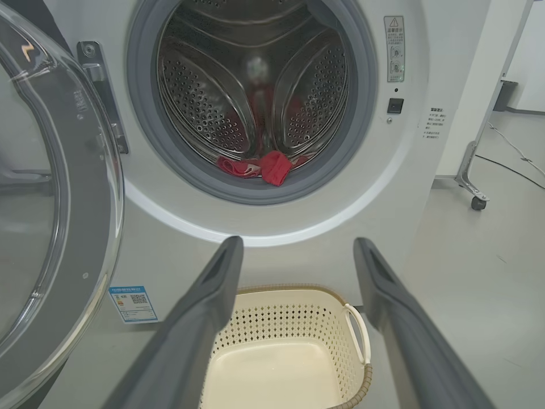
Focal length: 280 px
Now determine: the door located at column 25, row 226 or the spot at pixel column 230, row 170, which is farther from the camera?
spot at pixel column 230, row 170
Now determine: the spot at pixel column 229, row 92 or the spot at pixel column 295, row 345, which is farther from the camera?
spot at pixel column 229, row 92
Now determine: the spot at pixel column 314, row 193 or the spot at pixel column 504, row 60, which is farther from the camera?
spot at pixel column 504, row 60
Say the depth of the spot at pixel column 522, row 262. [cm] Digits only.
76.7
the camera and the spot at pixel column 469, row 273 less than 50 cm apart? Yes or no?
No
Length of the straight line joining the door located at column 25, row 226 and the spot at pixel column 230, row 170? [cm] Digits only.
29.0
